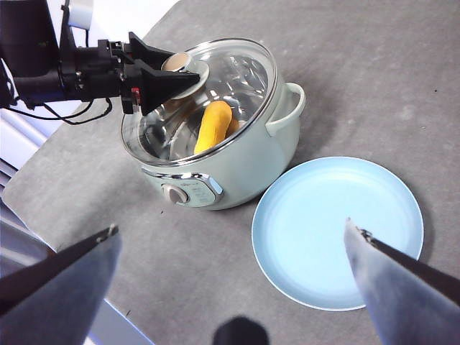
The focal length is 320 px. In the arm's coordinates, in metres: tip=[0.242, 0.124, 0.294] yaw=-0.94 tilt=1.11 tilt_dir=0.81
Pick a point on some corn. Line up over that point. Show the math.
Corn: pixel (212, 126)
Where the gripper would land: below the image
Error right in the image ≈ -0.102 m
Error up in the image ≈ 0.301 m
Image right, in the arm's axes = (cos(yaw), sin(yaw)) = (cos(-0.94), sin(-0.94)) = (0.590, -0.808)
Image up, in the arm's axes = (-sin(yaw), cos(yaw)) = (0.808, 0.590)
Move = error right × image right + error up × image up = -0.102 × (0.590, -0.808) + 0.301 × (0.808, 0.590) = (0.183, 0.260) m
New position = tip + move = (0.242, 0.124) + (0.183, 0.260) = (0.425, 0.384) m
Length of the move = √(0.183² + 0.260²) = 0.318 m
Lined up to begin with (within 0.02 m)? 0.318 ≥ 0.02, so no
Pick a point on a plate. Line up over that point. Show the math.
Plate: pixel (338, 230)
Where the gripper would land: below the image
Error right in the image ≈ 0.043 m
Error up in the image ≈ 0.142 m
Image right, in the arm's axes = (cos(yaw), sin(yaw)) = (cos(-0.94), sin(-0.94)) = (0.590, -0.808)
Image up, in the arm's axes = (-sin(yaw), cos(yaw)) = (0.808, 0.590)
Move = error right × image right + error up × image up = 0.043 × (0.590, -0.808) + 0.142 × (0.808, 0.590) = (0.140, 0.049) m
New position = tip + move = (0.242, 0.124) + (0.140, 0.049) = (0.382, 0.173) m
Length of the move = √(0.140² + 0.049²) = 0.148 m
Lined up to begin with (within 0.02 m)? 0.148 ≥ 0.02, so no
